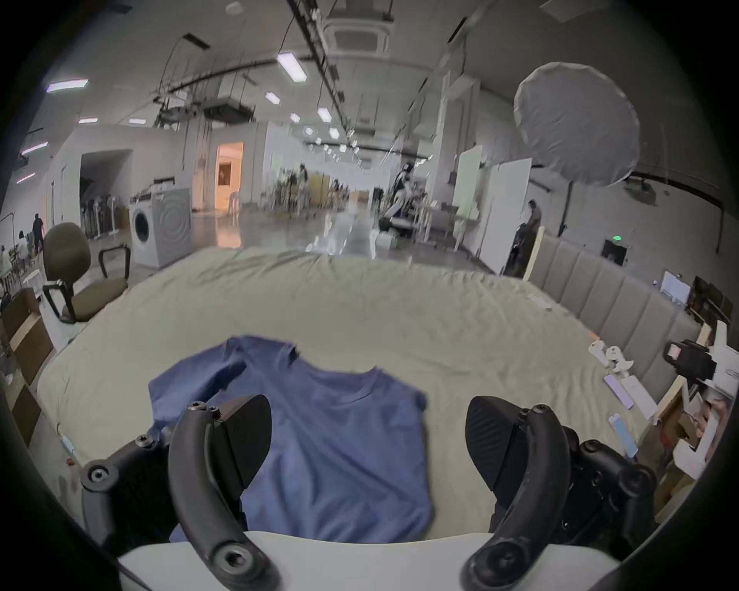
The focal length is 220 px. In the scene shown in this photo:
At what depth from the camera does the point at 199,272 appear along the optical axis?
0.69 meters

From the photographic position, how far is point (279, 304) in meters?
0.58

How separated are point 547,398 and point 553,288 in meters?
0.92

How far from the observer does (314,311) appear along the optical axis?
583 millimetres

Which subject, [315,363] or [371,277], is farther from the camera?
[371,277]

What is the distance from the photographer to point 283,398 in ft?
1.04

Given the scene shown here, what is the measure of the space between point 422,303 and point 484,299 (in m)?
0.32

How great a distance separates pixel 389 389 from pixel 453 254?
3.77 m

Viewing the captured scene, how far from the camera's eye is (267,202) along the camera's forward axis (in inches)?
229.26

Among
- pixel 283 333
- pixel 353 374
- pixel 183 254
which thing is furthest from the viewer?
pixel 183 254

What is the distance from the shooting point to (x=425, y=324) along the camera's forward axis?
60.7 centimetres

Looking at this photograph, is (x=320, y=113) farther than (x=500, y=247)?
Yes

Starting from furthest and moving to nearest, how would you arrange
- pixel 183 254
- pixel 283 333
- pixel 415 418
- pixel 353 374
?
pixel 183 254, pixel 283 333, pixel 353 374, pixel 415 418

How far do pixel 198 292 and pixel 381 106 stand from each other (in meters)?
8.55

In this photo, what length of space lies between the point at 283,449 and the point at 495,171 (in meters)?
4.26

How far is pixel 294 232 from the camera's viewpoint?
3662 mm

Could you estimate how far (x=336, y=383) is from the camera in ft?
1.21

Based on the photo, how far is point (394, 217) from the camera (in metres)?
4.21

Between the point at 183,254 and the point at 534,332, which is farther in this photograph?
the point at 183,254

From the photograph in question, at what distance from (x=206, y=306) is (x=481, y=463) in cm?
67.5

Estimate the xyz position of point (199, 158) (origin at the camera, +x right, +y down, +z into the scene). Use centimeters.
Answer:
(-530.8, -430.4, 455.1)

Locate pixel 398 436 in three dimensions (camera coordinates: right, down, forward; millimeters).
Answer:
(44, 214, 290)

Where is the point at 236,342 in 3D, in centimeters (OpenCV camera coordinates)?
(-27.2, 9.5, 39.0)
